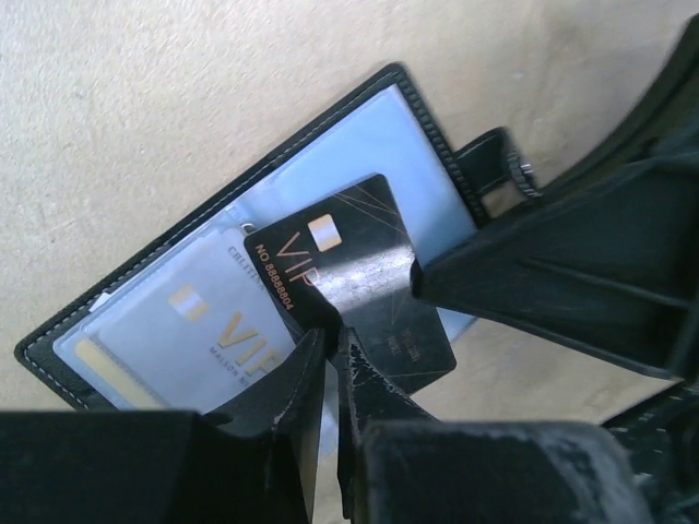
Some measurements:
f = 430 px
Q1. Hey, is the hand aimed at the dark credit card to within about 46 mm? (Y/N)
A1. Y

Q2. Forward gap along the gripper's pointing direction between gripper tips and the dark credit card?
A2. 20 mm more.

